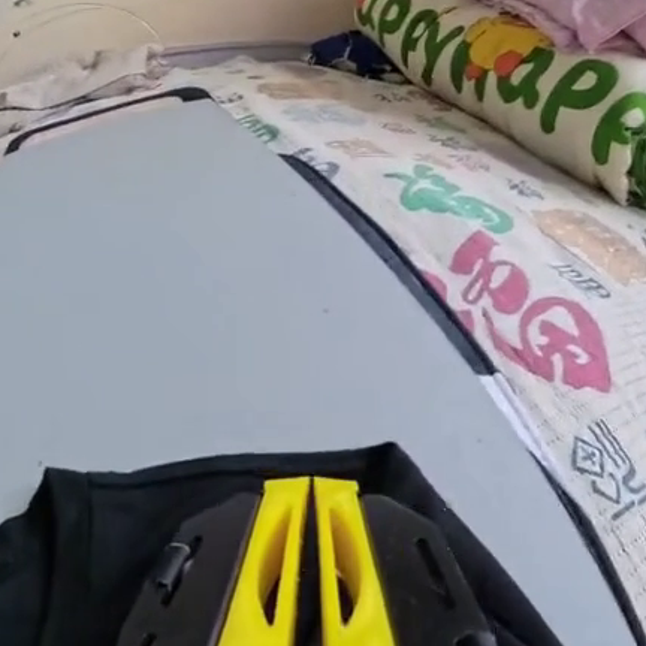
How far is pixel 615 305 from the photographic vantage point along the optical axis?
38.2 cm

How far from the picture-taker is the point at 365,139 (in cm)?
63.3

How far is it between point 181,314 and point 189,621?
0.769 ft

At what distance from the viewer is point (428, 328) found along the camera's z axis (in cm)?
28.1

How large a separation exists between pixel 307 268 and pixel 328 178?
0.210 m

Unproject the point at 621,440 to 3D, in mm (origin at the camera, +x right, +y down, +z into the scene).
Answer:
(209, 64, 245)

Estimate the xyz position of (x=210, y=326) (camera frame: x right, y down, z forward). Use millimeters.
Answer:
(-72, 0, 268)

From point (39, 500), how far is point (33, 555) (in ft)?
0.095

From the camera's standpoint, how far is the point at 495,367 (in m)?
0.268

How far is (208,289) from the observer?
0.981ft

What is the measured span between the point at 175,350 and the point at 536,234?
41.3 centimetres

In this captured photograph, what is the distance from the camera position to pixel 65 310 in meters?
0.282

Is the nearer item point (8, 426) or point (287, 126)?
point (8, 426)

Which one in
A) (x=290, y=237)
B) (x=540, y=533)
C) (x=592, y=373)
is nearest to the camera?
(x=540, y=533)

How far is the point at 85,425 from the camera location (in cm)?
20.7

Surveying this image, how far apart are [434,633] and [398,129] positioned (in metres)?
0.768

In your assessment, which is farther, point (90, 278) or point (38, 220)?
point (38, 220)

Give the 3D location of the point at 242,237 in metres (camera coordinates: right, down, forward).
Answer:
(-0.065, -0.074, 0.355)

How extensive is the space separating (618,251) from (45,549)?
655 millimetres

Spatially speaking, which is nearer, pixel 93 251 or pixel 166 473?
pixel 166 473

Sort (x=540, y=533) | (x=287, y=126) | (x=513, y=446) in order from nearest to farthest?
1. (x=540, y=533)
2. (x=513, y=446)
3. (x=287, y=126)

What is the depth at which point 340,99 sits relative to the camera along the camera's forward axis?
846mm

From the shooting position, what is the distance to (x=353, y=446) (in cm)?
20.7
